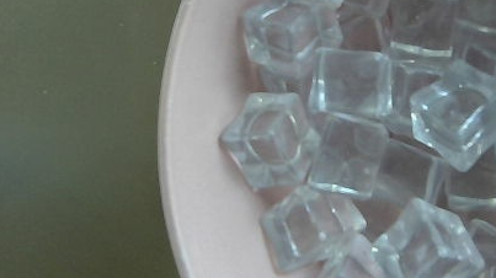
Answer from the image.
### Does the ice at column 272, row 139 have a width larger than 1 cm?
Yes.

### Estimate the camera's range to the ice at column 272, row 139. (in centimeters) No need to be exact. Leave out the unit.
18

